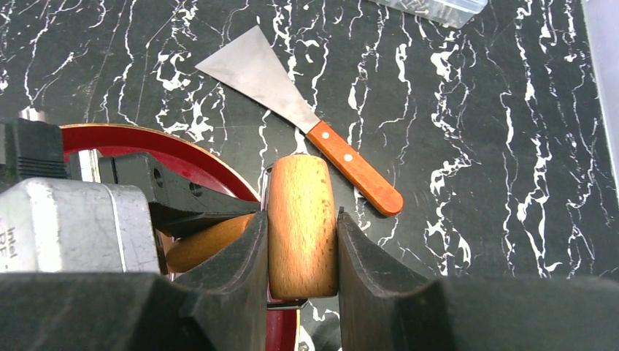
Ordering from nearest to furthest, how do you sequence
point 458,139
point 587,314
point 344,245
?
point 587,314 < point 344,245 < point 458,139

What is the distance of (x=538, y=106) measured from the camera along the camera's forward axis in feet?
1.304

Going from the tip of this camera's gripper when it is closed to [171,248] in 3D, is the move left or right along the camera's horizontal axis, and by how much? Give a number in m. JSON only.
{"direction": "left", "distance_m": 0.071}

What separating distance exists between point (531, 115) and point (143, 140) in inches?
17.14

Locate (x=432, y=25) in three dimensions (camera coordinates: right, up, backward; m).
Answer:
(0.154, 0.191, -0.394)

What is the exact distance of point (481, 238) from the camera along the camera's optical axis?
0.330m

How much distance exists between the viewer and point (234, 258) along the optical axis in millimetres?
89

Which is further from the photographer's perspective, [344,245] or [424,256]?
[424,256]

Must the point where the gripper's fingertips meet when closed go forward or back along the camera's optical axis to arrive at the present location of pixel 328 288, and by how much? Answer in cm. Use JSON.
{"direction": "back", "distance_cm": 2.7}

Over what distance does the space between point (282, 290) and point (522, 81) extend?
0.433m

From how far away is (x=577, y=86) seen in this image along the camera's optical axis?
42.3cm

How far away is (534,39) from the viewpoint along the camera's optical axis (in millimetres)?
429

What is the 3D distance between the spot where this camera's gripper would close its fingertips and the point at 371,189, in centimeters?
16.5

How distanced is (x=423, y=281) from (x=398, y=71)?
0.332 metres

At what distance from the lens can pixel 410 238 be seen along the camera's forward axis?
31.3 centimetres

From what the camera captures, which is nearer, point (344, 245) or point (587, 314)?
point (587, 314)

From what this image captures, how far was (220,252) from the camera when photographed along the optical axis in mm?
94

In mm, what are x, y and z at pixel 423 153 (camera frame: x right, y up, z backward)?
(122, 27, -342)

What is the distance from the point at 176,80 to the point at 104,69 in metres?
0.064

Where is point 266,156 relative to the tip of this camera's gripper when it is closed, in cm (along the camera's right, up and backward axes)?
(-3.4, 3.8, -15.4)

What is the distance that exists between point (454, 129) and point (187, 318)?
1.218ft

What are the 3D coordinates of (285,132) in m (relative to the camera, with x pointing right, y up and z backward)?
(-0.024, 0.045, -0.314)

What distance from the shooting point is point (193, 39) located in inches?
12.57

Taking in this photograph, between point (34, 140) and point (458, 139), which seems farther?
point (458, 139)

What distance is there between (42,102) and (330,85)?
0.265 metres

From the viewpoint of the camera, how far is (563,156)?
0.384 m

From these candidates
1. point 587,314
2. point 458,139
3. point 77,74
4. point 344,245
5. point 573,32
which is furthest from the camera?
point 573,32
